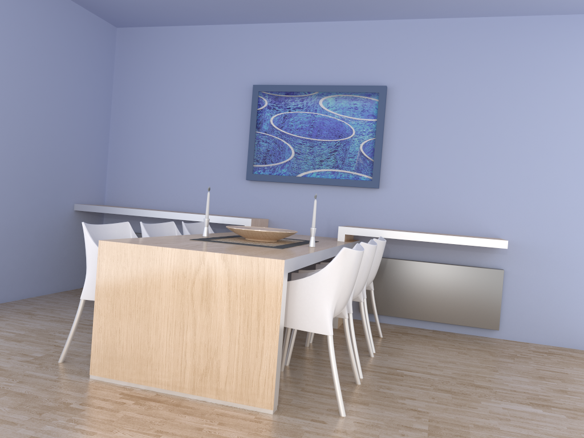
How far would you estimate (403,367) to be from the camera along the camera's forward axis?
3.23 metres

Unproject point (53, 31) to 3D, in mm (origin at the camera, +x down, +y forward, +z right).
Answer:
(-1650, 4441, -2096)

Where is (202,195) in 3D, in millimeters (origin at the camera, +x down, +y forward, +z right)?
(-234, 5003, -883)

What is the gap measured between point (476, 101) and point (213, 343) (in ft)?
10.3

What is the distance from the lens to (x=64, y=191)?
4727mm

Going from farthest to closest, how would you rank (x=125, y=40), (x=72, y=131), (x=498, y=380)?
(x=125, y=40) > (x=72, y=131) > (x=498, y=380)

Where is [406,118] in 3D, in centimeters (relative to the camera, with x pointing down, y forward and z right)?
(-88, 446, 101)

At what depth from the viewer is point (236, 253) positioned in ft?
8.06

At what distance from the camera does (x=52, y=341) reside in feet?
10.5

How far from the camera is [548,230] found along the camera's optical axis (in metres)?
4.14

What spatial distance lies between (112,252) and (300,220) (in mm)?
2373

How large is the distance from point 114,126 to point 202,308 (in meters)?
3.48

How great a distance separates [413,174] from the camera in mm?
4438

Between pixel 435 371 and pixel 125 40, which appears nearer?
pixel 435 371

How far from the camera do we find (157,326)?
8.22 ft

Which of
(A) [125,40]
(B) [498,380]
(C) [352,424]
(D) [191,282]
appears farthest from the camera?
(A) [125,40]

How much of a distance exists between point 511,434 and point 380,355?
1213 mm

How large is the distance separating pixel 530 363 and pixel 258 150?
9.39 ft

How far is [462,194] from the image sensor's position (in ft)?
14.2

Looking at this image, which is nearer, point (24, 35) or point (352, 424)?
point (352, 424)

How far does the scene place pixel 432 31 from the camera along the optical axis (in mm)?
4399

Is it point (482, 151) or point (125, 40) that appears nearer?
point (482, 151)

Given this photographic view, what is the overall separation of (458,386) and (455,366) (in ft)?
1.32
